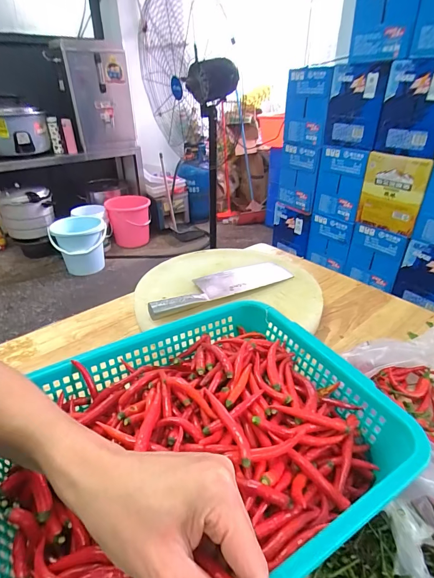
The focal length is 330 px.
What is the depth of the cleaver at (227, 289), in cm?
67.4
